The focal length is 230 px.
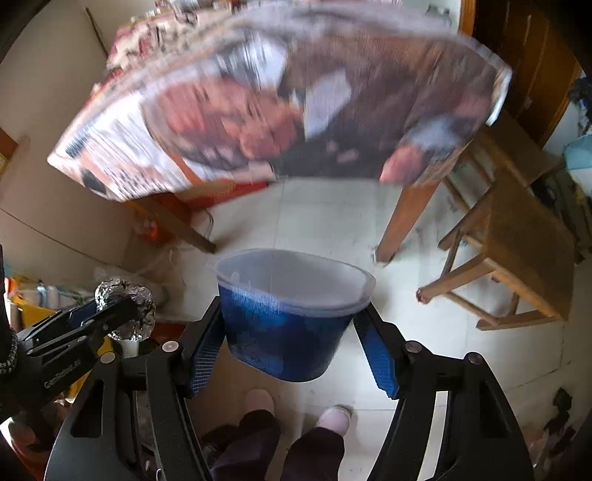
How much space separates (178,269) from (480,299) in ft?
4.110

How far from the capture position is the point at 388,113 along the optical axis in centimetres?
18.0

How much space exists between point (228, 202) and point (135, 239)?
0.548m

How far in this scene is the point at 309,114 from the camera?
0.200 meters

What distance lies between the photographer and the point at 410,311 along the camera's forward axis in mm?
675

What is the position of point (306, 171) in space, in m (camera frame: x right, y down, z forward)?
(0.023, -0.099, 0.297)

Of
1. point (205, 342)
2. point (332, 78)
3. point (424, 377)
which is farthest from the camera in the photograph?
point (332, 78)

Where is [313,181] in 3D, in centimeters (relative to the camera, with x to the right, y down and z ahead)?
(10.3, -26.5, 92.8)

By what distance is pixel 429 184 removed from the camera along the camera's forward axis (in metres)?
0.300

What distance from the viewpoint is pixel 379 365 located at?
0.258 feet

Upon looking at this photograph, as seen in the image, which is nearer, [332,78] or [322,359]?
[322,359]

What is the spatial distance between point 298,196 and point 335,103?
0.737 m

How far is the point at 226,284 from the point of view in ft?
0.300

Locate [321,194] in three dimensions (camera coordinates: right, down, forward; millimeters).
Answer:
(130, -206, 899)

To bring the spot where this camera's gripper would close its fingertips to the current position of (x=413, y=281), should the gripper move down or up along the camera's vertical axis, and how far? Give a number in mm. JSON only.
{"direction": "down", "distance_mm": 93}

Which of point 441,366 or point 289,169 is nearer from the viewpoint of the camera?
point 441,366

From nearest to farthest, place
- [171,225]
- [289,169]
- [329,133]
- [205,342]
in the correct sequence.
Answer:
[205,342] → [329,133] → [289,169] → [171,225]

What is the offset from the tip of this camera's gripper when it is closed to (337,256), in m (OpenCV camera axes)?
(0.171, 0.006, 0.668)

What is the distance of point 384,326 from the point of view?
8.8cm

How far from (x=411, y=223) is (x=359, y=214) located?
40.6 centimetres

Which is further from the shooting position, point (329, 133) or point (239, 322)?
point (329, 133)

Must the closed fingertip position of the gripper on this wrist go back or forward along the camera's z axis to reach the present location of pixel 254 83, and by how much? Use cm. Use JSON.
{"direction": "forward", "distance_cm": 4.0}

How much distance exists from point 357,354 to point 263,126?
2.340 ft

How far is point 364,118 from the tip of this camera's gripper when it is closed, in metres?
0.190

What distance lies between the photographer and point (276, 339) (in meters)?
0.086

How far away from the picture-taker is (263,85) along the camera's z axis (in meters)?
0.172

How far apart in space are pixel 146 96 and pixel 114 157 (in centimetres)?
16.9
